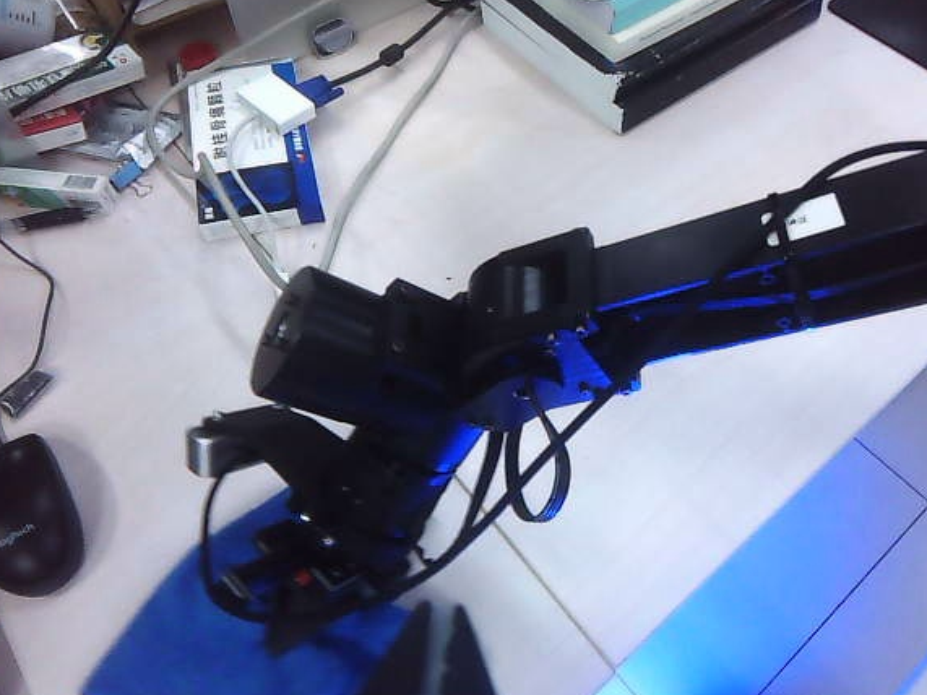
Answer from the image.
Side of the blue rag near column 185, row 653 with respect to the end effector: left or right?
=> left
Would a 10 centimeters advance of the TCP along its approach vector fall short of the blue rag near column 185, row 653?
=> yes
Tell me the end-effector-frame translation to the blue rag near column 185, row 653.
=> left by 18.4 centimeters; down by 30.3 centimeters; forward by 21.8 centimeters
